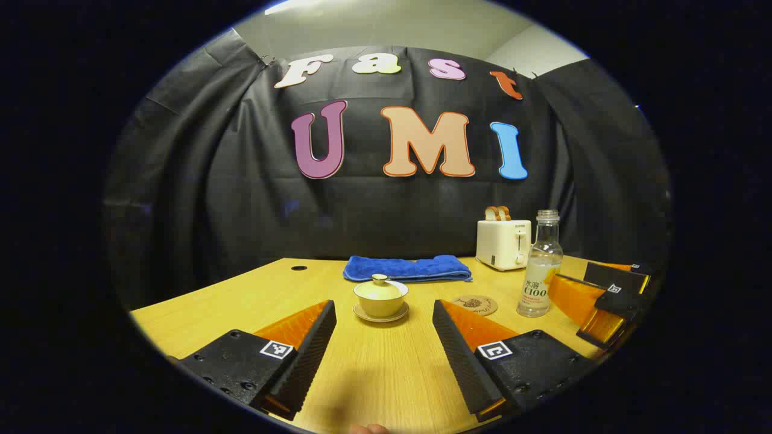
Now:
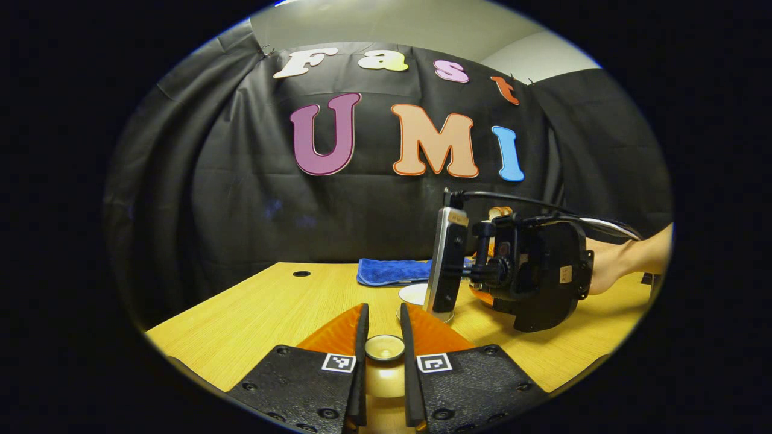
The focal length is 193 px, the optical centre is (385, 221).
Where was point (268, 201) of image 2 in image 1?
[275, 203]
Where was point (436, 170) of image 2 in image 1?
[428, 170]
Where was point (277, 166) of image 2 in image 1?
[282, 170]
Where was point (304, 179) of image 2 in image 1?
[305, 182]
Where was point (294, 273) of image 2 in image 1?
[292, 268]
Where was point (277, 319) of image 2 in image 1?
[261, 302]
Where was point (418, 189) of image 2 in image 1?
[410, 190]
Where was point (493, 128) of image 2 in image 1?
[492, 124]
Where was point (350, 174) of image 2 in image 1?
[345, 177]
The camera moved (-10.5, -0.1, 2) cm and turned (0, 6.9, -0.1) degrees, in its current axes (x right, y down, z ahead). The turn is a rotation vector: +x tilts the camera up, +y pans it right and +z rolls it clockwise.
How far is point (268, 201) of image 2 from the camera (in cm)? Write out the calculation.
Same point in image 1: (275, 203)
Lens distortion: too large to triangulate
Estimated depth ≈ 60.0 cm
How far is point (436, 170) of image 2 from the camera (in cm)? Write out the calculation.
Same point in image 1: (428, 170)
Lens distortion: too large to triangulate
Estimated depth ≈ 64.4 cm
